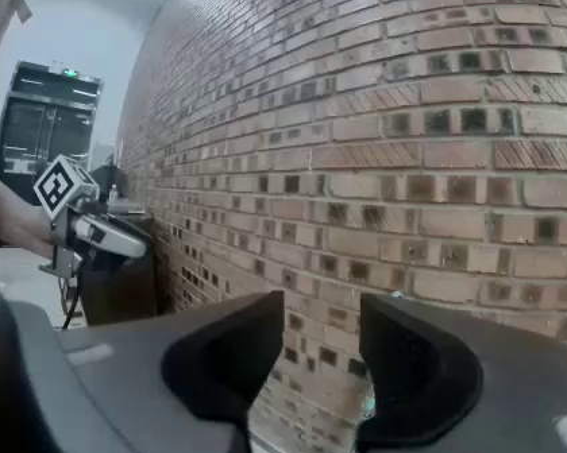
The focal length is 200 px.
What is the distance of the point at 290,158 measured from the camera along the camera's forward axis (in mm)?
497

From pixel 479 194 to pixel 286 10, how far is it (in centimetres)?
79.9

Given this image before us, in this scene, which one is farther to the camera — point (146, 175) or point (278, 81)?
point (146, 175)

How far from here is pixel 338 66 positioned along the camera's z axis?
1.246 ft

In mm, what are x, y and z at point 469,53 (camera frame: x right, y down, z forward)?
(333, -316, 193)

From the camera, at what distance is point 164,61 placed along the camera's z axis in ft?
4.56

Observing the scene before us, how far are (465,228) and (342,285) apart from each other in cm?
27.3

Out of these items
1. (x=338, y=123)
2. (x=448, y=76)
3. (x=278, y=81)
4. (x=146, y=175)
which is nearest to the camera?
(x=448, y=76)

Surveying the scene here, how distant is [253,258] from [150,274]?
86.7 cm

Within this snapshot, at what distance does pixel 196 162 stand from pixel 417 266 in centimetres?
88.6

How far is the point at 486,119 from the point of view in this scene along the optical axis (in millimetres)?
207

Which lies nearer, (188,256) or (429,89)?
(429,89)

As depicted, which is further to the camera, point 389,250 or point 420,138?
point 389,250

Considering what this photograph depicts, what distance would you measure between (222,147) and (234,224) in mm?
283

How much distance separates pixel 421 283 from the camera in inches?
12.65

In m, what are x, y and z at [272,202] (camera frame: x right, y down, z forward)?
(-0.032, -0.063, 0.554)

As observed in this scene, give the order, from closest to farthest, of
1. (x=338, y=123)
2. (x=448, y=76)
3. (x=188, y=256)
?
(x=448, y=76)
(x=338, y=123)
(x=188, y=256)

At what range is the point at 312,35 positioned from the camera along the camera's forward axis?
416mm

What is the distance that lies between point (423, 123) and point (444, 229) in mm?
201

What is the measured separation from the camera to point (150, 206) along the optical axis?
1360mm

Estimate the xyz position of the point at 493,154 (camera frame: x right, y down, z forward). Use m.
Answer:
(0.341, -0.109, 0.212)

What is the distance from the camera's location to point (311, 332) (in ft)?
1.66

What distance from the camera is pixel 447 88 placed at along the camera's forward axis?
0.24m
